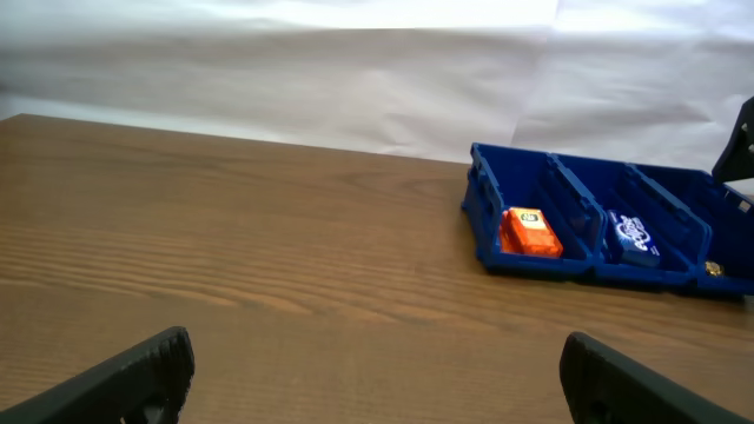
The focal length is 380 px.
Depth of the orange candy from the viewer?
37.3 centimeters
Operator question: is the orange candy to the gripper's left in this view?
nope
